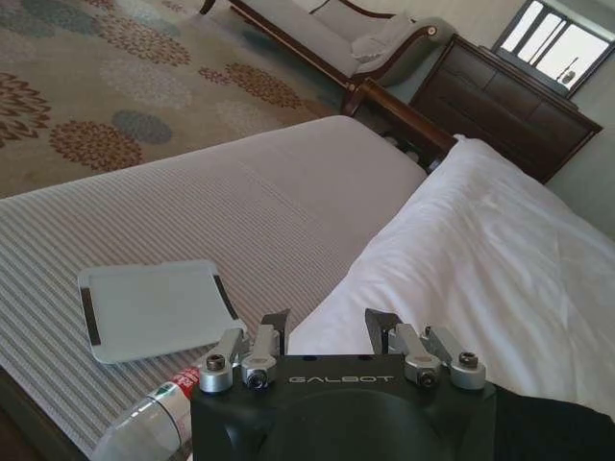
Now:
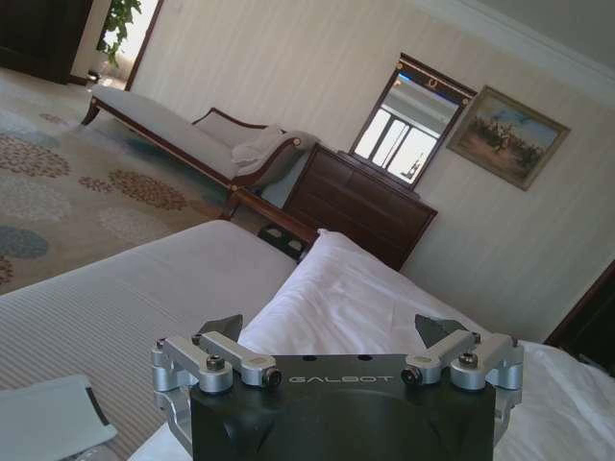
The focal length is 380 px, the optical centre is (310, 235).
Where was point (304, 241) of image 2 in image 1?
[435, 149]
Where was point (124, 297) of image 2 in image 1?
[249, 184]
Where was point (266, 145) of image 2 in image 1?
[393, 37]
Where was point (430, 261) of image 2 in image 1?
[574, 190]
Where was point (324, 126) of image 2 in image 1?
[465, 13]
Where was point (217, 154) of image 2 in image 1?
[336, 47]
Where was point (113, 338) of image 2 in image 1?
[239, 226]
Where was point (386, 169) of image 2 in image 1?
[535, 70]
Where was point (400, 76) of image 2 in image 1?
out of view
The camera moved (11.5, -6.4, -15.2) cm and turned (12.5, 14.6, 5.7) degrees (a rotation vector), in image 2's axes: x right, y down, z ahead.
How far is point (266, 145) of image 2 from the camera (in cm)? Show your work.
Match in image 1: (393, 37)
Lens distortion: small
Without the rotation = (393, 37) rotated by (-12.5, -14.6, -5.7) degrees = (278, 134)
Shift in x = 278 - 266 = 12 px
Pixels from centre = 278 - 310 = -32 px
Depth = (focal length * move right - pixels from centre * move ahead) / shift = (380 * 11.5 - (-32) * (-15.2)) / 12 = (4370 - 486.4) / 12 = 3883.6 / 12 = 323.6 cm
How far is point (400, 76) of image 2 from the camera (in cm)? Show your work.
Match in image 1: out of view, so can't triangulate
Depth ≈ 329.5 cm
